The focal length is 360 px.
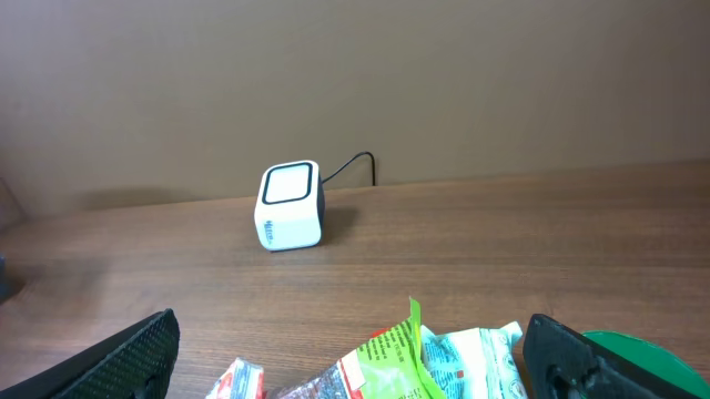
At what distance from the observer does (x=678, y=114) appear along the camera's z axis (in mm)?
504

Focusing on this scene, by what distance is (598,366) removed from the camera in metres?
0.067

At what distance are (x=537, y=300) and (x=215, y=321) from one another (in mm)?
333

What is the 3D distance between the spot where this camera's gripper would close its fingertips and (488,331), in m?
0.208

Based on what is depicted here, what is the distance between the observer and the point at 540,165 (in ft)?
1.895

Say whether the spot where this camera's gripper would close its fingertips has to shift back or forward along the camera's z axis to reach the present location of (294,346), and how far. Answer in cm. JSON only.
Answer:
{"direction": "forward", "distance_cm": 24.8}

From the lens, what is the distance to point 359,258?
455mm

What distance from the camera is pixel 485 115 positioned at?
55.8cm

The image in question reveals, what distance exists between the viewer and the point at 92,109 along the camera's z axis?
707mm

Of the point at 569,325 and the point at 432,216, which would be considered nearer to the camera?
the point at 569,325

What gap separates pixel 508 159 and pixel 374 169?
0.731ft

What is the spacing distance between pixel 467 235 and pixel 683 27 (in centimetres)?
38.4

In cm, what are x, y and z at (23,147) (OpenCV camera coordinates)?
(-73.4, -11.3, 79.7)

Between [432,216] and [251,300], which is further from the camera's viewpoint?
[432,216]

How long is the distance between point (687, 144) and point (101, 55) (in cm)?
97.0

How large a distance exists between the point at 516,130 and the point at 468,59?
134 millimetres

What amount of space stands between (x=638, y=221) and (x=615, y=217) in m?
0.022

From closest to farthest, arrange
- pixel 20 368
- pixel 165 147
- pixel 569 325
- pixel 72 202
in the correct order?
pixel 569 325 < pixel 20 368 < pixel 165 147 < pixel 72 202

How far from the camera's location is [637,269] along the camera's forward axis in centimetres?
34.7

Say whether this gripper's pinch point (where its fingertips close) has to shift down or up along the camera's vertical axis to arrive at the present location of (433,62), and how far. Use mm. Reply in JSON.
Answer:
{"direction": "up", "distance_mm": 238}

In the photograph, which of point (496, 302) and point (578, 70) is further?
point (578, 70)

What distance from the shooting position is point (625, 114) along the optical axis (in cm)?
51.7

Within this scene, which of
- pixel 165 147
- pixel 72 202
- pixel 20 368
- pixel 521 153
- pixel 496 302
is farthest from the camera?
pixel 72 202

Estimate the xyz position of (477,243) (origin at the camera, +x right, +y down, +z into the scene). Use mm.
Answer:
(154, 55, 438)

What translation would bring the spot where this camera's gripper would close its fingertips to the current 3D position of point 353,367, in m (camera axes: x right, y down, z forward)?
(0.001, 0.082, 0.152)

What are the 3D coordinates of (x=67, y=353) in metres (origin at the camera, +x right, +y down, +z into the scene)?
(-0.316, 0.172, 0.396)

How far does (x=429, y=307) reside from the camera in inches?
13.96
